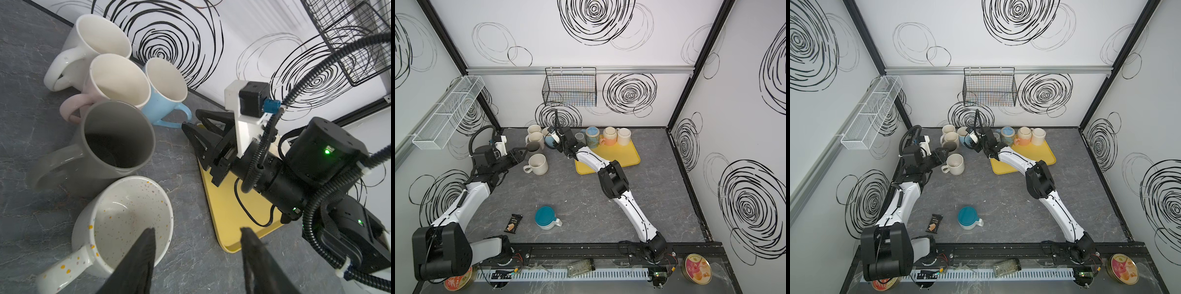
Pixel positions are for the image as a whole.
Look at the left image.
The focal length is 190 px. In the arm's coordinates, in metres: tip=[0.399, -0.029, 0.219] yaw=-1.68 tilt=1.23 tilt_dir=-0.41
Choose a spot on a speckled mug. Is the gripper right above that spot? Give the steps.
Speckled mug: at (117, 213)
Where the gripper would land: (109, 259)
Error right in the picture ≈ 0.028 m
Error up in the picture ≈ 0.059 m
Picture right, in the arm's axes = (cos(yaw), sin(yaw)) = (cos(-1.68), sin(-1.68)) = (-0.109, -0.994)
Picture up, in the arm's axes = (-sin(yaw), cos(yaw)) = (0.994, -0.109)
Move = error right · picture right + error up · picture up = 0.028 · (-0.109, -0.994) + 0.059 · (0.994, -0.109) = (0.056, -0.034) m
New position = tip + move = (0.399, -0.029) + (0.056, -0.034) = (0.455, -0.063) m
Length of the move = √(0.056² + (-0.034)²) = 0.066 m
Lined up (within 0.02 m)? 0.066 ≥ 0.02, so no
